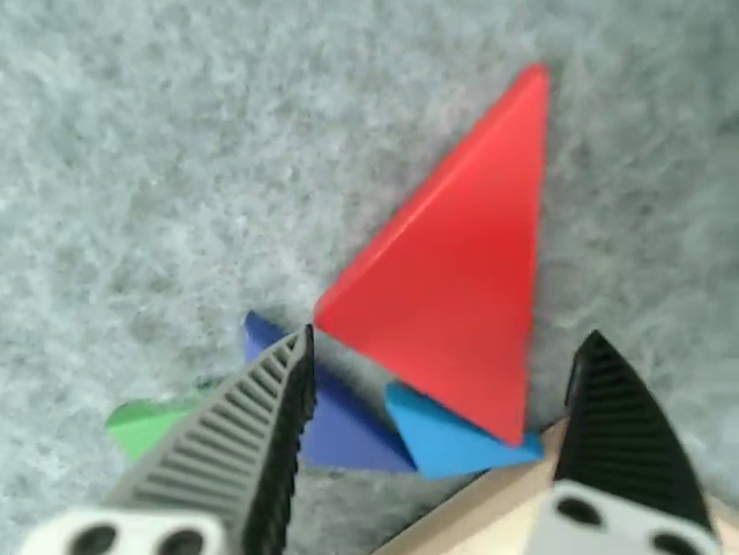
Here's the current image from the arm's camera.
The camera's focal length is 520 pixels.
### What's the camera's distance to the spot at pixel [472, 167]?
3.8 inches

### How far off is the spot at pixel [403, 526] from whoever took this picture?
7.3 inches

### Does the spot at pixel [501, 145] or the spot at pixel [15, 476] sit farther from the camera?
the spot at pixel [15, 476]

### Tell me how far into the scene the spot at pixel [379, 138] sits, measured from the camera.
4.1 inches

